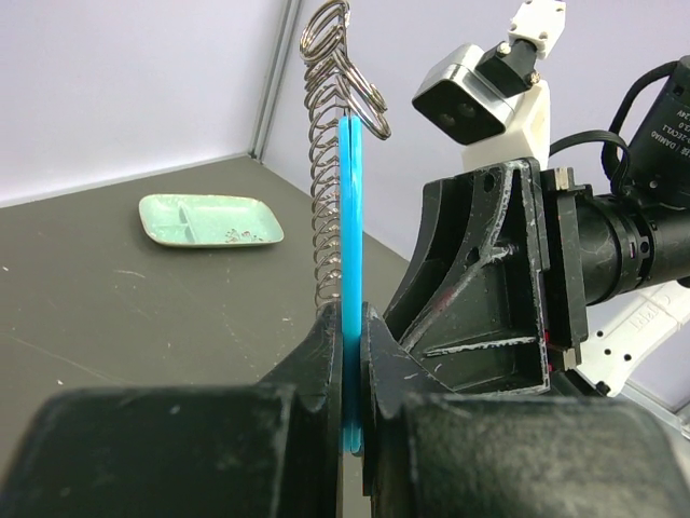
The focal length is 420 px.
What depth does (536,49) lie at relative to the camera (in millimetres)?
189

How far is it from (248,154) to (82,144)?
40.8 cm

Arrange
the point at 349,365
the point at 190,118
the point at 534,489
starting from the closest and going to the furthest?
1. the point at 534,489
2. the point at 349,365
3. the point at 190,118

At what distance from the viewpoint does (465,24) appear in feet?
2.30

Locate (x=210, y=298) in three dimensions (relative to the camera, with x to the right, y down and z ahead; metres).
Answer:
(-0.194, 0.054, 0.585)

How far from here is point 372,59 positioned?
0.81 meters

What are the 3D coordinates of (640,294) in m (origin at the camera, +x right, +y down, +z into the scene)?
(0.325, 0.038, 0.467)

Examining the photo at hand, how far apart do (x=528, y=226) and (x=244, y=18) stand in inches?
31.52

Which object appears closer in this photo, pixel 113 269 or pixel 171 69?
pixel 113 269

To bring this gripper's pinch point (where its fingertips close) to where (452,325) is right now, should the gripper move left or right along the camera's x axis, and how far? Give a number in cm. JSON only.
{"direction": "right", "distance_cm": 4.3}

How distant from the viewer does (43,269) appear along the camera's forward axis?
52.6 cm

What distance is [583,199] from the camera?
21.3 cm

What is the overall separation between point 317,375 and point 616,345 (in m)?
0.49

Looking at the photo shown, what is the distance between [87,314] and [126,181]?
0.32 meters

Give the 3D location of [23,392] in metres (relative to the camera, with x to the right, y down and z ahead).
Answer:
(-0.318, 0.129, 0.404)

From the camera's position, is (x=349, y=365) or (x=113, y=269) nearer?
(x=349, y=365)

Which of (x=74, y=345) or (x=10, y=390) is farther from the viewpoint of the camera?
(x=74, y=345)

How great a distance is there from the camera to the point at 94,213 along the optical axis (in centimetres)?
64.1

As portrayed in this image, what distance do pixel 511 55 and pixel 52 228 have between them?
25.04 inches

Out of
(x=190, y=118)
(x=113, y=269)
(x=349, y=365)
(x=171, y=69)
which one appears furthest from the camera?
(x=190, y=118)

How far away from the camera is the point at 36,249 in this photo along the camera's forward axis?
21.47 inches

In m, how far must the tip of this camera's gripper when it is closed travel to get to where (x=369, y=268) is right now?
0.63

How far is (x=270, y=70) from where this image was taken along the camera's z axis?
91.4cm

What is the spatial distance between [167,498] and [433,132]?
82.0 cm

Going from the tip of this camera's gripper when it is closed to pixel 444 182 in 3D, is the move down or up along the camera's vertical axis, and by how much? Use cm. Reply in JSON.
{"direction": "up", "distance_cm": 5.8}

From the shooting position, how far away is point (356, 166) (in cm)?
10.3

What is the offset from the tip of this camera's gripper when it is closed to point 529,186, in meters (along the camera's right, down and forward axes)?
(0.074, -0.050, 0.026)
